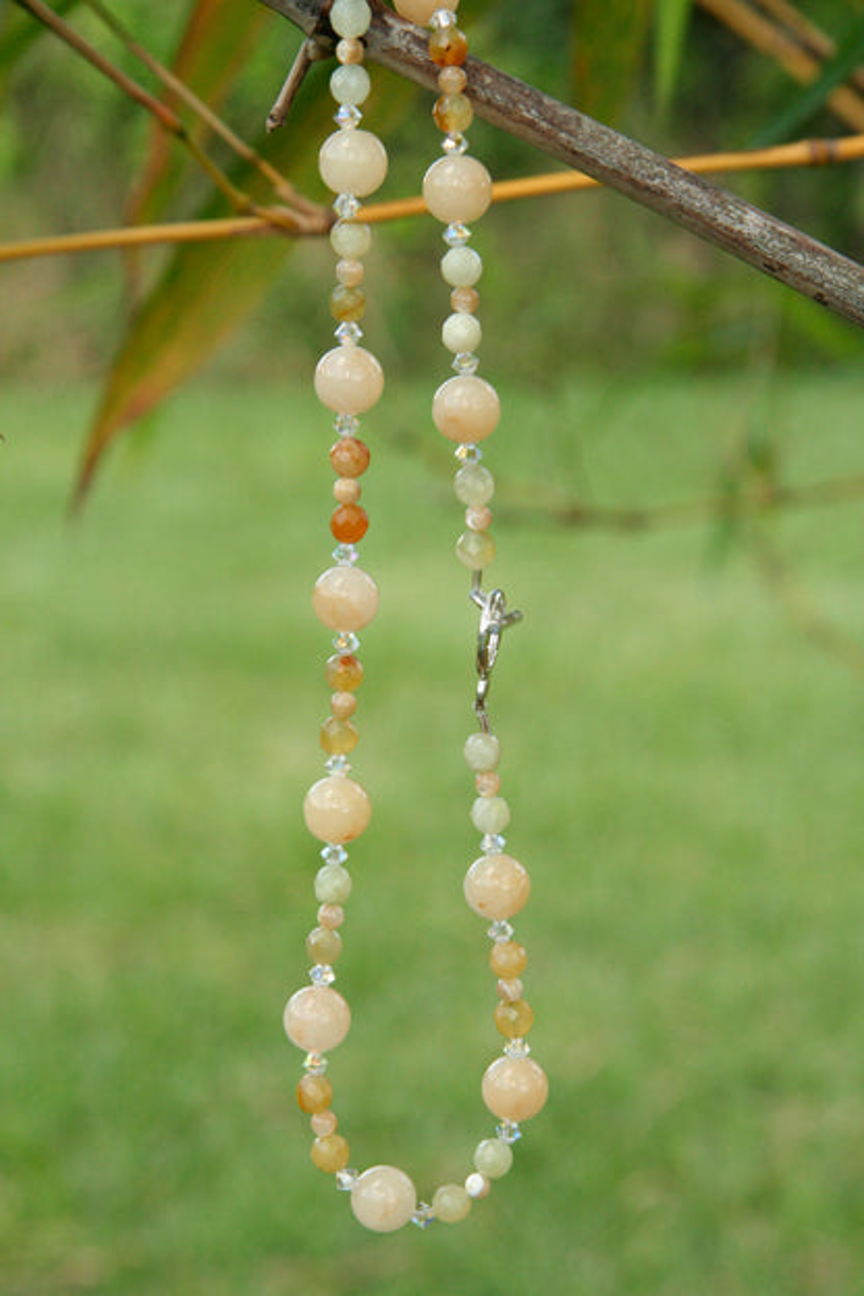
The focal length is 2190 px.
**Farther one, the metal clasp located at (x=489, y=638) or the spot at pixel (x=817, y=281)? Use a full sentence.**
Checking the metal clasp located at (x=489, y=638) against the spot at pixel (x=817, y=281), the farther from the camera turns out to be the metal clasp located at (x=489, y=638).

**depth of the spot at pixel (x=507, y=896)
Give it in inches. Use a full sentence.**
The estimated depth of the spot at pixel (x=507, y=896) from the camera is 13.8 in.

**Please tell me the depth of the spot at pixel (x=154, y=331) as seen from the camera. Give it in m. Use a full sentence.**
The spot at pixel (x=154, y=331) has a depth from the camera of 0.446 m.

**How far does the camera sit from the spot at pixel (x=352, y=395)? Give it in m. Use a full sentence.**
The distance from the camera to the spot at pixel (x=352, y=395) is 0.332 m.

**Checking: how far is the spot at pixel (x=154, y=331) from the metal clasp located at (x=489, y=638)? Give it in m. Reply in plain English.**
Straight-line distance, the spot at pixel (x=154, y=331) to the metal clasp located at (x=489, y=638): 0.142 m.

